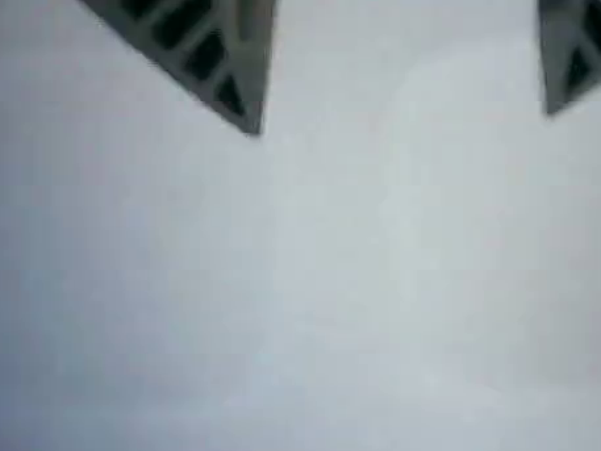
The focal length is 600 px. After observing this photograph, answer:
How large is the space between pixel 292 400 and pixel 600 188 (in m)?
0.12

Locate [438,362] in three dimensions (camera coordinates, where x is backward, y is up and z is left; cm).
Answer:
(-19.2, -4.4, -4.4)

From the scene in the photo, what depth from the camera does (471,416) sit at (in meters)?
0.19

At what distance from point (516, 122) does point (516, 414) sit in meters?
0.09

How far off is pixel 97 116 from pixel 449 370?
0.444ft

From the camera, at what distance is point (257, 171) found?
0.607ft

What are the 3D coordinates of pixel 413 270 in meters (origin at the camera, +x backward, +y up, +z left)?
(-0.188, -0.014, -0.036)

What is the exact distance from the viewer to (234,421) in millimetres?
195

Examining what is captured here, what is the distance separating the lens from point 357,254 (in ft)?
0.62

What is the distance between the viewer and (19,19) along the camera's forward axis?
18.0 centimetres

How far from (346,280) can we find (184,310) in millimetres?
52

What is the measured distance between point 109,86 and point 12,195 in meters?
0.04

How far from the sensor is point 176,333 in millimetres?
192

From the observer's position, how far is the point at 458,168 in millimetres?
184

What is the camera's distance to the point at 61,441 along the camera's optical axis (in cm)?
19.7

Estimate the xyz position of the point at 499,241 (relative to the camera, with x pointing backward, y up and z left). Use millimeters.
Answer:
(-186, -5, -62)

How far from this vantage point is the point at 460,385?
0.631ft

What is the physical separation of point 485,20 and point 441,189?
52 mm
